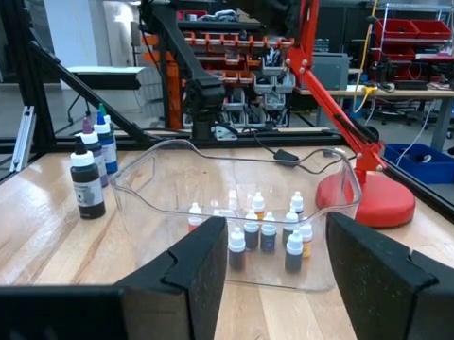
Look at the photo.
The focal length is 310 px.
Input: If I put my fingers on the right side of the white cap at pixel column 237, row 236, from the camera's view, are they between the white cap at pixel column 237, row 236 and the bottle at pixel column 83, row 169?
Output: no
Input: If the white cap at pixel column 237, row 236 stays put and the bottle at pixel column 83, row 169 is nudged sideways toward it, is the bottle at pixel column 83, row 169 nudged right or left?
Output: right
